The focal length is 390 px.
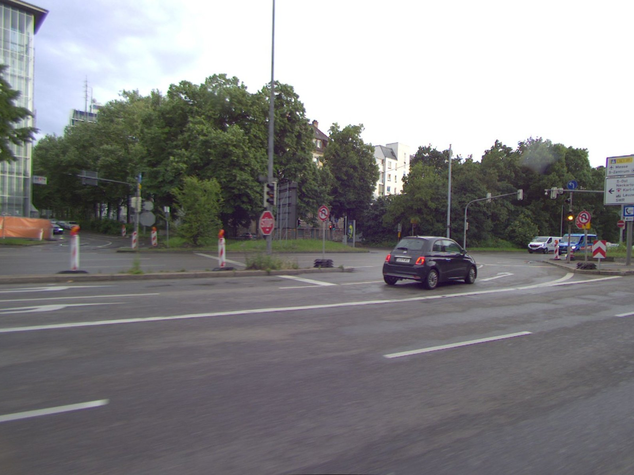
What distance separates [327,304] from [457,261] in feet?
19.6

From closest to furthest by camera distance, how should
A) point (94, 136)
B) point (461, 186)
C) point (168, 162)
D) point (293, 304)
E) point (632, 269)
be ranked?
1. point (293, 304)
2. point (632, 269)
3. point (168, 162)
4. point (461, 186)
5. point (94, 136)

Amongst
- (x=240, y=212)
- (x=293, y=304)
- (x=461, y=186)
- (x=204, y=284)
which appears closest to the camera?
(x=293, y=304)

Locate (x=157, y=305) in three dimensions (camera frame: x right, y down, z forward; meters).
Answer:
(-2.88, 1.19, 7.21)

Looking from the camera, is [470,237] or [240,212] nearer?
[240,212]

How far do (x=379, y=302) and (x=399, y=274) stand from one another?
2734mm

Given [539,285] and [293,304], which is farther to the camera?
[539,285]

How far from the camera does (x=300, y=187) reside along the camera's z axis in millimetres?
41824

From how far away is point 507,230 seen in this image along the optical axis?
174 ft

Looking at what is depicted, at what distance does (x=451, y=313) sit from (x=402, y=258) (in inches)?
142

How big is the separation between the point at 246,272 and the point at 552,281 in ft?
32.3

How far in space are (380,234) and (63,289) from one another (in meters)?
47.1

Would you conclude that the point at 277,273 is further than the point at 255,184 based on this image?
No

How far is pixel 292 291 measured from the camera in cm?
925

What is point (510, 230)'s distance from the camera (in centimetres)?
5268

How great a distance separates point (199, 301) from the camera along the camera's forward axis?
760 centimetres

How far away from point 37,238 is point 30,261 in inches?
764

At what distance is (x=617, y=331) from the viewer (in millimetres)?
6042

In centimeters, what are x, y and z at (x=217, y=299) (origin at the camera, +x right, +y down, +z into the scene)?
(-199, 120, 797)

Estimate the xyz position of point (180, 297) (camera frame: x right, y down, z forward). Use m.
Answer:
(-2.69, 1.16, 7.86)

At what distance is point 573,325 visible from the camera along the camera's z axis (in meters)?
6.36

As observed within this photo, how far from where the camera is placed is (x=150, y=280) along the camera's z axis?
1028cm

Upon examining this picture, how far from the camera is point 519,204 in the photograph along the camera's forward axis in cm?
5989
